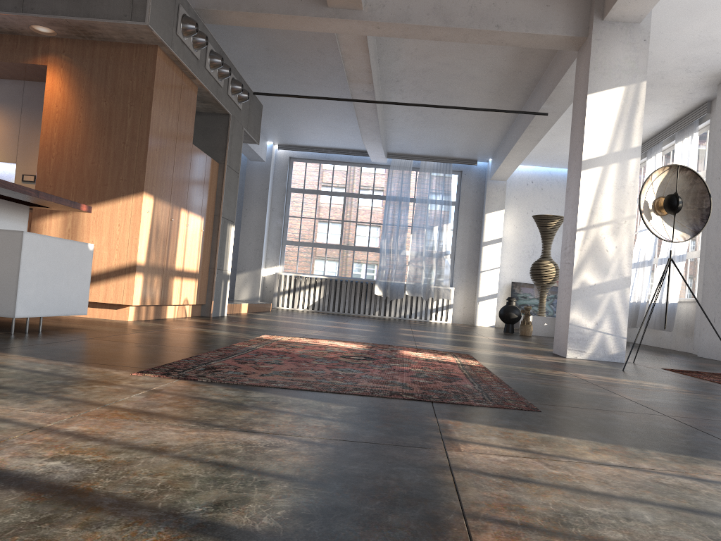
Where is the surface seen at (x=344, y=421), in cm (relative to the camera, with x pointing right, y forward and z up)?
(-14, 212, -47)

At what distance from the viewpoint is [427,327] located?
1091 cm

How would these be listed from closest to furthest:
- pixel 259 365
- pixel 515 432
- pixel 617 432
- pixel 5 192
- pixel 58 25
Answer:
pixel 515 432 < pixel 617 432 < pixel 259 365 < pixel 5 192 < pixel 58 25

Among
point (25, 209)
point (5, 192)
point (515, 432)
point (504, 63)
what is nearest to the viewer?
point (515, 432)

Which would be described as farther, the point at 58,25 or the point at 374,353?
the point at 58,25

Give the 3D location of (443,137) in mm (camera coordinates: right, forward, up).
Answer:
(1207, 13258, 3112)

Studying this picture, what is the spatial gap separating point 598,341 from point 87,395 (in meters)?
5.21

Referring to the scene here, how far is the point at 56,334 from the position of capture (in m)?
4.22

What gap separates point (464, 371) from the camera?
4024 mm

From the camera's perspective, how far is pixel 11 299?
3935mm

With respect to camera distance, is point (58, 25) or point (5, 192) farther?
point (58, 25)

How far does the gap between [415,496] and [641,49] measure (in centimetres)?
630

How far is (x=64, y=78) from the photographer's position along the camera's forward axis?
20.1ft

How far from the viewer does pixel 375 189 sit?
15343mm

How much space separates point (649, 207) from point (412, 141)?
843 centimetres

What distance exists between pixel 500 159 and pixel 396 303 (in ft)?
13.6

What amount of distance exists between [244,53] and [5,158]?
4012 millimetres

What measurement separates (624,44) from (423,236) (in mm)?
8847

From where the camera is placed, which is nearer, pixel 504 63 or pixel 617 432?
pixel 617 432

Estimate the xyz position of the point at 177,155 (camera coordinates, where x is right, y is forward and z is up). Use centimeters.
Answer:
(-230, 685, 141)

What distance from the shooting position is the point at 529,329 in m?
11.2

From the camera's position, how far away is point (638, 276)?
39.4 feet

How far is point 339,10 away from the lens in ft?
21.8
